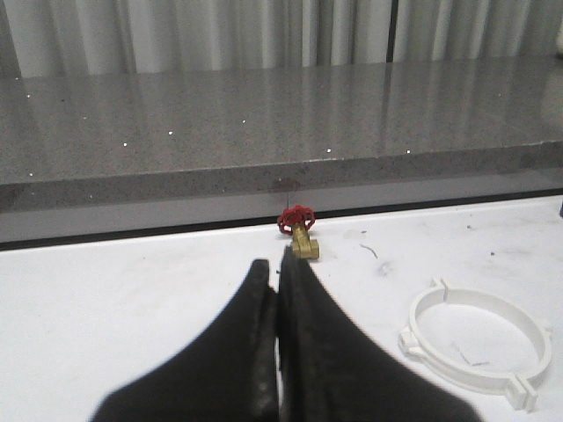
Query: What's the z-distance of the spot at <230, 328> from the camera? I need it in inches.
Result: 3.3 in.
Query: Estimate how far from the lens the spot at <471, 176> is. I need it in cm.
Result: 63.8 cm.
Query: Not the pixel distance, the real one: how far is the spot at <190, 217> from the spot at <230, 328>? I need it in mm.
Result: 533 mm.
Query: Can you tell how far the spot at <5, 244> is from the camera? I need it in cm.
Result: 58.2 cm.
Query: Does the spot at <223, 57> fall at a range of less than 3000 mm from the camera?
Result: Yes.
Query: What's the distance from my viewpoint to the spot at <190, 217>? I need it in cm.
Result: 60.4 cm.
